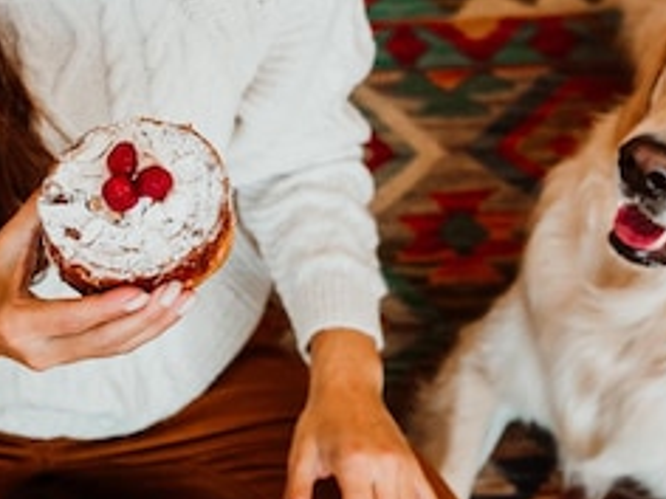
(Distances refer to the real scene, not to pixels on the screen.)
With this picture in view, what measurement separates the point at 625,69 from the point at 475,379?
2.08ft

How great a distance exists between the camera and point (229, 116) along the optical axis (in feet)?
4.05

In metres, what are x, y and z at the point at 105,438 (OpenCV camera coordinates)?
(-0.20, 0.17, 1.33)

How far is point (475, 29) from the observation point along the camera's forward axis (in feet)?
6.78

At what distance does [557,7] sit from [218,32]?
104cm

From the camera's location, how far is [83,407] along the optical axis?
128cm

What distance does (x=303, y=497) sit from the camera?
3.82ft

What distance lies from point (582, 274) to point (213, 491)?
442mm

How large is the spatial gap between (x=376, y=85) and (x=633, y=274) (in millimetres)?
642

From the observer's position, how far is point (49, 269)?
3.35ft

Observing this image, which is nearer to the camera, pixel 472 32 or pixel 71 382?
pixel 71 382

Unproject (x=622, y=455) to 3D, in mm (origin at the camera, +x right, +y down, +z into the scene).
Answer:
(298, 211, 1501)

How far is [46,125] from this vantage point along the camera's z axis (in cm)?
117

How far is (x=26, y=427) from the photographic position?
1.29 meters

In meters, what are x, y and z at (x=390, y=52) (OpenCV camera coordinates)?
(0.08, -0.28, 2.03)

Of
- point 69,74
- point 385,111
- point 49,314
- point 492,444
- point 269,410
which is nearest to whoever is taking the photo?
point 49,314

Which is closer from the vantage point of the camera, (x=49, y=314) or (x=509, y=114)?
(x=49, y=314)

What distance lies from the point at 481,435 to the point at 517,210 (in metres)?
0.40

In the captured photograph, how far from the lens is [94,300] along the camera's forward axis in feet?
3.05

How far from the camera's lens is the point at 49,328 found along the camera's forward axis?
945mm

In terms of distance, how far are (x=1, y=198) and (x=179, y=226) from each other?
0.26 metres

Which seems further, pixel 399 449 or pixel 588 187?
pixel 588 187

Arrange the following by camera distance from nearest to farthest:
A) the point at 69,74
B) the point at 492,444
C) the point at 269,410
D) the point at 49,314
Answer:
the point at 49,314 → the point at 69,74 → the point at 269,410 → the point at 492,444
